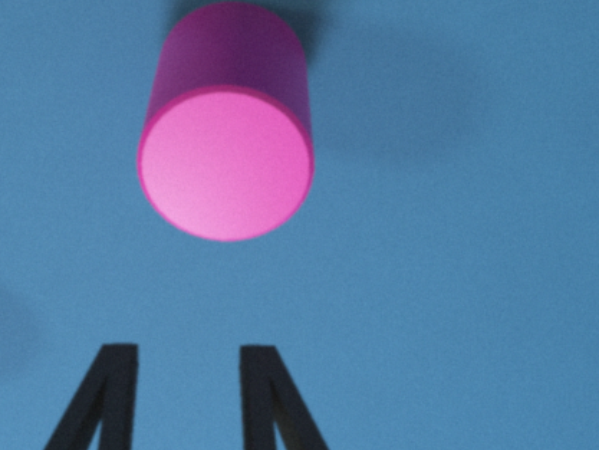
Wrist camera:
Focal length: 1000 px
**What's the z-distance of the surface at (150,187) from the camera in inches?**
7.8

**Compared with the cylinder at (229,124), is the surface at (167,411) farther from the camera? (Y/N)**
Y

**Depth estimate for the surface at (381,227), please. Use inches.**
10.3

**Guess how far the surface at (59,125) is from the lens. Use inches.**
9.6

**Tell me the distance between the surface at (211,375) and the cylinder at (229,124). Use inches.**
4.6

